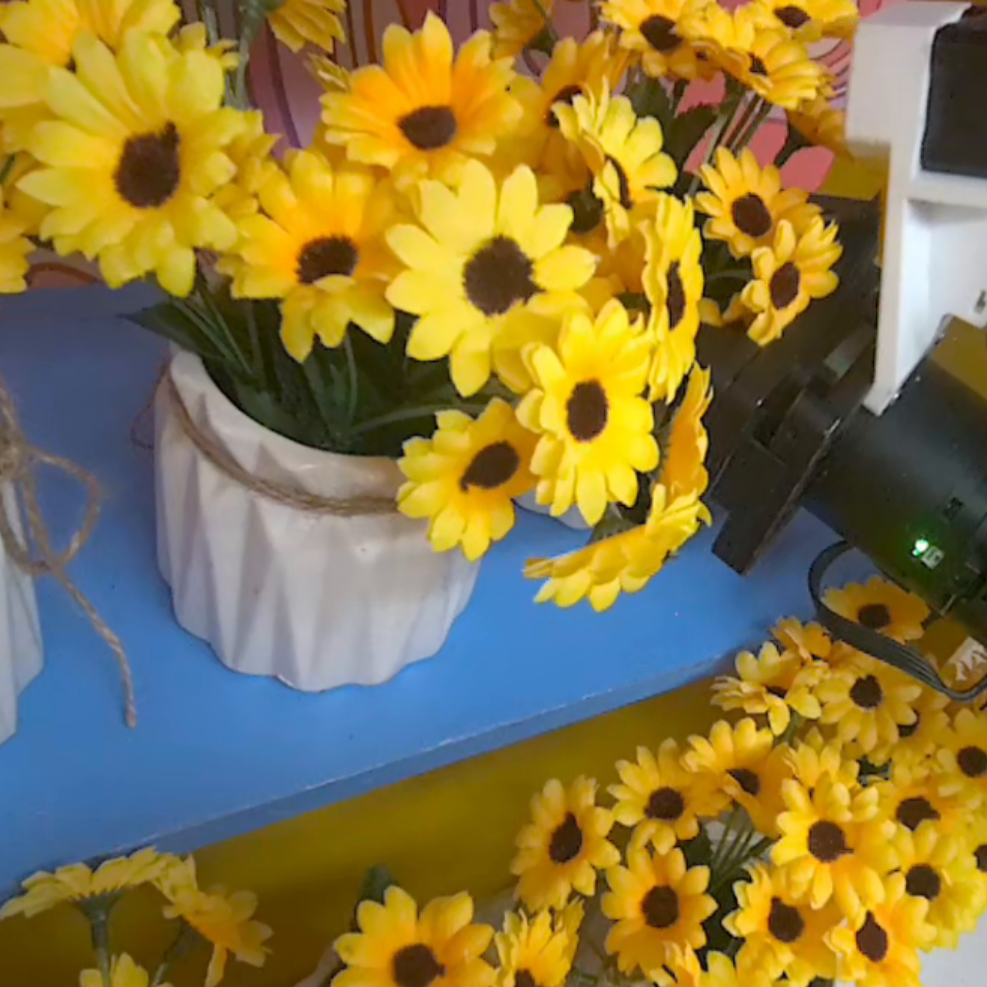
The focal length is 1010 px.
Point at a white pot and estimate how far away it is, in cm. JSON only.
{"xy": [325, 598], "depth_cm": 25.5}
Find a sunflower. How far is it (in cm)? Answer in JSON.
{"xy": [415, 954], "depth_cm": 24.5}
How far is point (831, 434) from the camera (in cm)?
27.7
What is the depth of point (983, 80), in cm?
23.2
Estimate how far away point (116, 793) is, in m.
0.25
